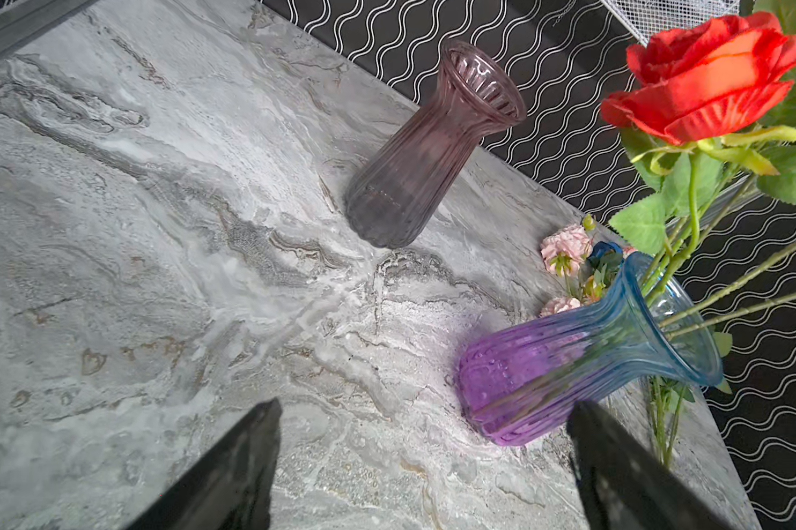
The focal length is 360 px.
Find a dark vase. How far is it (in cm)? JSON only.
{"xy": [423, 154], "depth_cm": 35.4}
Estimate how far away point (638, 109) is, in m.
0.192
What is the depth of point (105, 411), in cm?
22.9
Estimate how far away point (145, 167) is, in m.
0.329
